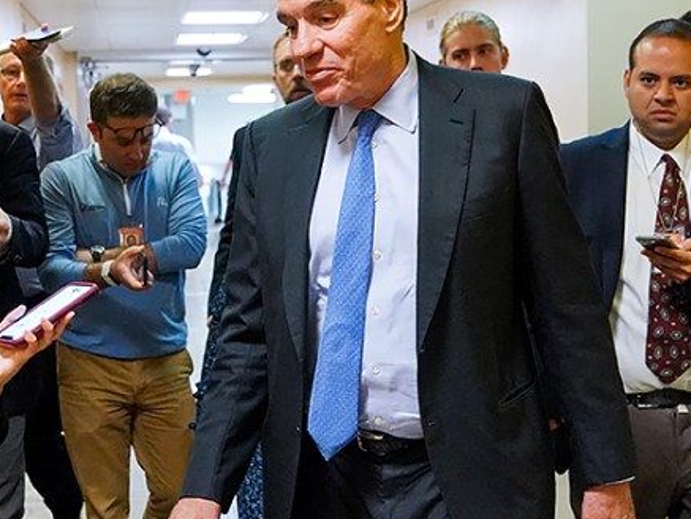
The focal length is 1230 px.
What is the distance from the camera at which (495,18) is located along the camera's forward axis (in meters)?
8.71

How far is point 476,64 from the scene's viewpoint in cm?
412

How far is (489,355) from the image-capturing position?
2053 mm

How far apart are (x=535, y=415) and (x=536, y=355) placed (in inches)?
7.9

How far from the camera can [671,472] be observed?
2.78 m

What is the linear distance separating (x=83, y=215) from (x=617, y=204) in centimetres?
169

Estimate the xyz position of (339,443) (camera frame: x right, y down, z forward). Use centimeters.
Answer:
(-1, 31, 206)

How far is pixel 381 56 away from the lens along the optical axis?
6.87ft

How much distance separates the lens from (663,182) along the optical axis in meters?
2.88

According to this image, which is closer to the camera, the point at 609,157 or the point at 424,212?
the point at 424,212

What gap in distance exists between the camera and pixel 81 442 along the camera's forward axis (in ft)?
12.1

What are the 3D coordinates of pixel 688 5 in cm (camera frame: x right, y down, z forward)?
(178, -131, 637)

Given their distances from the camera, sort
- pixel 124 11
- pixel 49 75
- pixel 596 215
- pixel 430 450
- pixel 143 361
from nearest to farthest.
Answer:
1. pixel 430 450
2. pixel 596 215
3. pixel 143 361
4. pixel 49 75
5. pixel 124 11

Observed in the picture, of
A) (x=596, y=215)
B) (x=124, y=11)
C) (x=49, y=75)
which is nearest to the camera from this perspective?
(x=596, y=215)

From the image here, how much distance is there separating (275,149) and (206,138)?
92.6ft

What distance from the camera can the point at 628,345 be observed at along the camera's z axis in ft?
9.23

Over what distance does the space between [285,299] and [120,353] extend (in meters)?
1.62

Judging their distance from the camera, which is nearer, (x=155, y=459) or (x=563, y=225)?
(x=563, y=225)

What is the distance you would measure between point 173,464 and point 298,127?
1840 mm

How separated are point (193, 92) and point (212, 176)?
7.24 feet

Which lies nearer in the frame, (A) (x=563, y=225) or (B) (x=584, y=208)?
(A) (x=563, y=225)

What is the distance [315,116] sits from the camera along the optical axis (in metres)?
2.24

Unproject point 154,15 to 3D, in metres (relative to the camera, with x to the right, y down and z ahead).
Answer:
(-1.91, -2.44, 12.42)
